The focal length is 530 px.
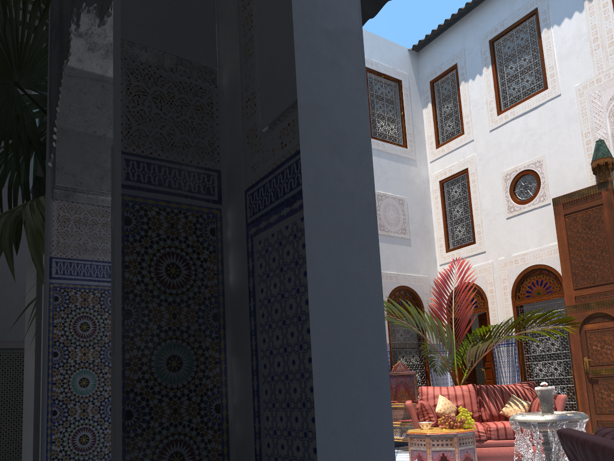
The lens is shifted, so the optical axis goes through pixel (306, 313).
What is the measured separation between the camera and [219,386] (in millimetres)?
1328

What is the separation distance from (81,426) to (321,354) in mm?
1690

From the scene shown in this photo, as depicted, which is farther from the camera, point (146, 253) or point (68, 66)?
point (68, 66)

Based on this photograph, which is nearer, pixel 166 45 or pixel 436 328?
pixel 166 45

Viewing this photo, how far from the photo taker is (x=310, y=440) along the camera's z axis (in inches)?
40.3

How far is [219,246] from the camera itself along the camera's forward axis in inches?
54.7

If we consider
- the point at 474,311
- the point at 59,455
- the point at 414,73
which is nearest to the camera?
the point at 59,455

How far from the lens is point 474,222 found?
6.40 metres

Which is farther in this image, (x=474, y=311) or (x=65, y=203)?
(x=474, y=311)

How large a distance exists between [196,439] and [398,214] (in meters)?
5.74

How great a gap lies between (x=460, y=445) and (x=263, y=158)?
3.40 metres

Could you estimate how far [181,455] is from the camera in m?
1.25

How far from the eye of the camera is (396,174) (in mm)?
6721

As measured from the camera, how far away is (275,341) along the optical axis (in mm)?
1149

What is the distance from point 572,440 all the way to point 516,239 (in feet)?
16.1

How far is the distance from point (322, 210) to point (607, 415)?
5.11m

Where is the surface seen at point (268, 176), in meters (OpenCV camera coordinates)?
(-0.09, -0.31, 1.20)

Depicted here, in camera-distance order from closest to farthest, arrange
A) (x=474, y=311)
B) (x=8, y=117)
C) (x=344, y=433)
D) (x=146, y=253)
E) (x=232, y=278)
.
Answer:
(x=344, y=433)
(x=146, y=253)
(x=232, y=278)
(x=8, y=117)
(x=474, y=311)

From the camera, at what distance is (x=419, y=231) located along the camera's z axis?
22.3 feet

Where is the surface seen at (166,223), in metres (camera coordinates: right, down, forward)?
(-0.35, -0.23, 1.32)

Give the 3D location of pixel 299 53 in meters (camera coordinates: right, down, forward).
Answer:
(-0.01, -0.42, 0.84)

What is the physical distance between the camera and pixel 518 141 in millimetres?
5937

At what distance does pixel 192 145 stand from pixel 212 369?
592 mm
